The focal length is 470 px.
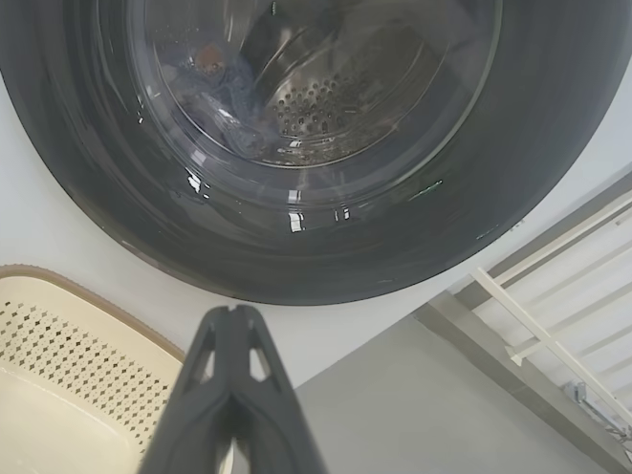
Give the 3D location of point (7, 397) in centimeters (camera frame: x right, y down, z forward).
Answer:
(-33.9, 17.7, 45.9)

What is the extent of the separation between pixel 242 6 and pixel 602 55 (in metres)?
0.271

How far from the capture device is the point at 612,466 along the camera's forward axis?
6.737 ft

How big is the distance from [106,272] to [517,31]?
0.437m

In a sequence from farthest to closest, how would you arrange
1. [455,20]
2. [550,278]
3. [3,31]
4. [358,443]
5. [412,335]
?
[550,278]
[412,335]
[358,443]
[455,20]
[3,31]

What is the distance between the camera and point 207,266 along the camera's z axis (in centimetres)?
44.3

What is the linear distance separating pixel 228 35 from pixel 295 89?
0.073 meters

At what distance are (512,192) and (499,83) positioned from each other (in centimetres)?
9.1

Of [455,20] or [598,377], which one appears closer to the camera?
[455,20]

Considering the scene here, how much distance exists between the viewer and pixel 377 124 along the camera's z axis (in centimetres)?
44.5

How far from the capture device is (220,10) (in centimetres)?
38.3

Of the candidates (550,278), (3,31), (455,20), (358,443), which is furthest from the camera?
(550,278)

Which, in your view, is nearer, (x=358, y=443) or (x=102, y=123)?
(x=102, y=123)

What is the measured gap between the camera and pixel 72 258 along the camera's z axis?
47.1cm

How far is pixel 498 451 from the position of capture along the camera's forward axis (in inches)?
55.33

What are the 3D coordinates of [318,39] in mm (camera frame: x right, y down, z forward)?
(2, -163, 402)

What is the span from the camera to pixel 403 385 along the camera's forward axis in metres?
1.211

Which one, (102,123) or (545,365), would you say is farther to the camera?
(545,365)

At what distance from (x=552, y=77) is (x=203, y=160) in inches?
11.50

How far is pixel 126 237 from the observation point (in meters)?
0.425

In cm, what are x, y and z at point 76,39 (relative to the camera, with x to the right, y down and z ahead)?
(-18.1, -15.1, 34.0)

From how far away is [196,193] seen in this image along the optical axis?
16.79 inches

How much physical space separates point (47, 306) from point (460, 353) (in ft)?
5.026
